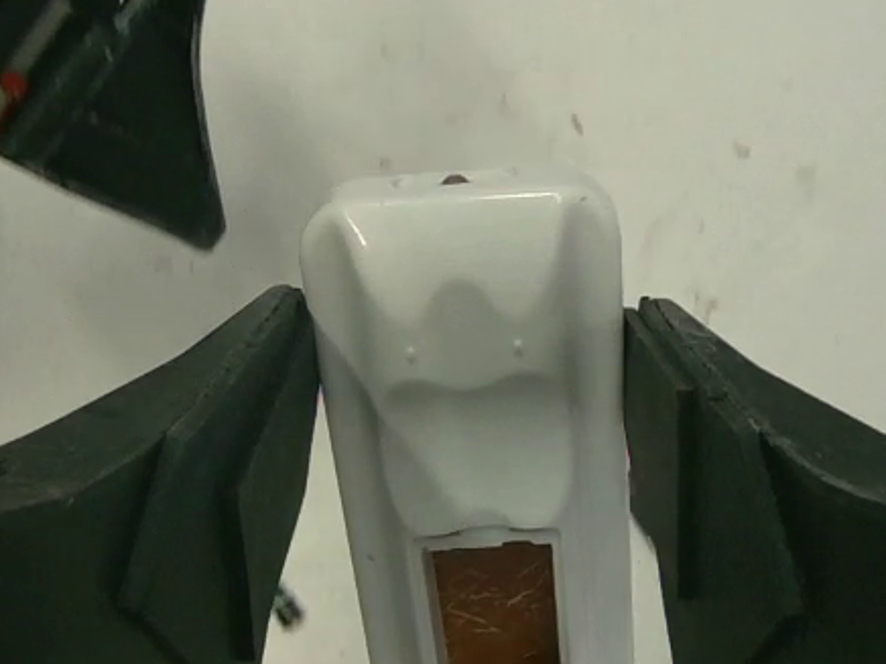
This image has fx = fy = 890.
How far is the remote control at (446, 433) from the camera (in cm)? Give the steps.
Real size ≈ 4.5 cm
Edge pixels: (332, 438), (623, 427)
Apparent size = √((623 - 332)² + (438 - 427)²) = 291 px
Depth = focal length × real size / apparent size = 890 × 4.5 / 291 = 13.8 cm
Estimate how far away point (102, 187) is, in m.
0.29
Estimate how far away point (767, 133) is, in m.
0.49
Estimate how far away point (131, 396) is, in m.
0.10
